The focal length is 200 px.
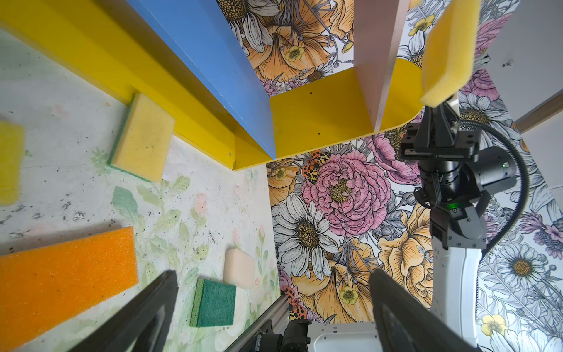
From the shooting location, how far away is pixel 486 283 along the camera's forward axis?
0.636 meters

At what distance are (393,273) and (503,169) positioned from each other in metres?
0.536

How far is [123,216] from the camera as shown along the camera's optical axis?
275 mm

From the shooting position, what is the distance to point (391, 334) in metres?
0.082

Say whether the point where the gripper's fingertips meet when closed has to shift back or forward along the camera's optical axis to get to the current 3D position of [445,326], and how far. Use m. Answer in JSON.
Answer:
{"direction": "back", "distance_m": 0.031}

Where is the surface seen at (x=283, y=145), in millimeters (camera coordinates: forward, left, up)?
(561, -27, 65)

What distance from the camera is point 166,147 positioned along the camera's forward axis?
341mm

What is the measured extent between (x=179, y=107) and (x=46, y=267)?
309 mm

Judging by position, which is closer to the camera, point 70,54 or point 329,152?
point 70,54

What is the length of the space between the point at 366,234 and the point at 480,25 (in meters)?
0.770

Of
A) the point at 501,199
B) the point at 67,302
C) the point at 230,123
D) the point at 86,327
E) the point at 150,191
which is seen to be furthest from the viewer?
the point at 501,199

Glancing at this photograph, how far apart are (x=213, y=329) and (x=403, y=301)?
435mm

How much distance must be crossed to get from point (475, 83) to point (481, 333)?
82.4 centimetres

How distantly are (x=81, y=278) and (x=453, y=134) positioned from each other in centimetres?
50.4

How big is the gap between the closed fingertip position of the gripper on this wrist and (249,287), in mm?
482

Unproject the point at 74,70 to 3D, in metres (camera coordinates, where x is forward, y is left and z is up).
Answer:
(0.251, 0.254, 0.118)

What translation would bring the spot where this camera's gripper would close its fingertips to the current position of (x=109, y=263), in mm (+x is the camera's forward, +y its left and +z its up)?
(136, 191, -52)

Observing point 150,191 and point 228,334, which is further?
point 228,334

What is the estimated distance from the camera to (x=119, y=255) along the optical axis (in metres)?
0.242

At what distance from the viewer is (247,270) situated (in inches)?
20.05

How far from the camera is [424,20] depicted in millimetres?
624

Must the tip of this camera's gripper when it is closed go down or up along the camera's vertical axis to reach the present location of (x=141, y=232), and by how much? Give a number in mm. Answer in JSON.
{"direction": "down", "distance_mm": 37}

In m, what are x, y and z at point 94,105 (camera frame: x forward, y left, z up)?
(0.268, 0.244, 0.081)

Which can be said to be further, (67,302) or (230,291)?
(230,291)

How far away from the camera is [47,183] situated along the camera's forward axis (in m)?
0.210

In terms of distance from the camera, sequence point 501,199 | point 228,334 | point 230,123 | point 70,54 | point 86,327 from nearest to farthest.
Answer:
point 86,327
point 70,54
point 228,334
point 230,123
point 501,199

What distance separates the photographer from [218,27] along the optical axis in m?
0.358
